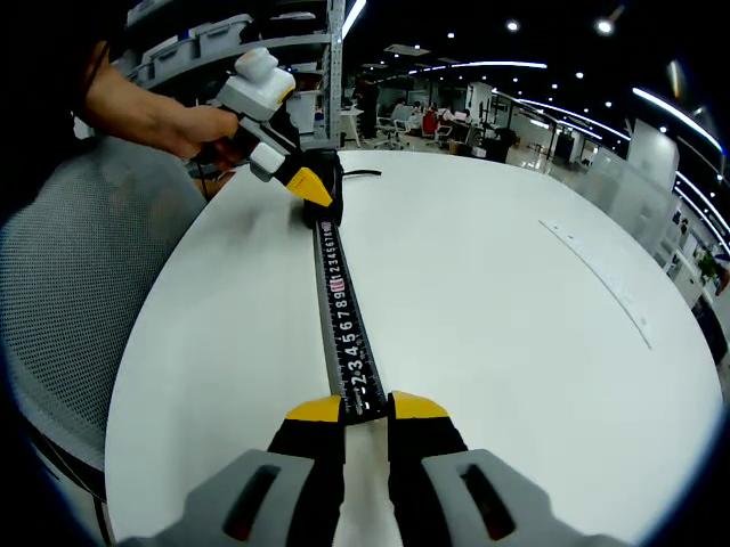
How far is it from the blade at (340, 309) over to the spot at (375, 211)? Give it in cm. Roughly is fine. I'd say 19 centimeters.
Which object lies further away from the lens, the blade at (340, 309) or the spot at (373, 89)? It would be the spot at (373, 89).
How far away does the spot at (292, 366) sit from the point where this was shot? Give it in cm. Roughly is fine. That's 15 centimeters.
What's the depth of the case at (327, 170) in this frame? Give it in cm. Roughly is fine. I'd say 24 centimeters.
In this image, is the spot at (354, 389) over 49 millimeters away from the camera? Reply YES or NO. YES
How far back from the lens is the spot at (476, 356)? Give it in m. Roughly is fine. About 0.16 meters.
